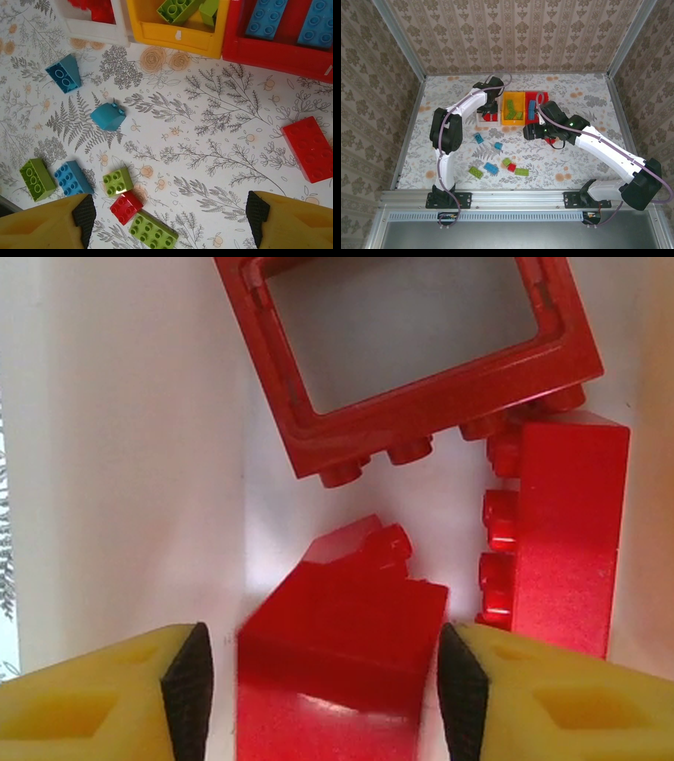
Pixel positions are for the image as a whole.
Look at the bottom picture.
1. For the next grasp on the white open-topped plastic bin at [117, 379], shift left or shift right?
To line up with the white open-topped plastic bin at [117, 379], the gripper must shift left.
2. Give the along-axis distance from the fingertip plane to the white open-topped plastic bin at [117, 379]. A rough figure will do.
Moving straight along its axis, the tool tip reaches the level of the white open-topped plastic bin at [117, 379] after 2 cm.
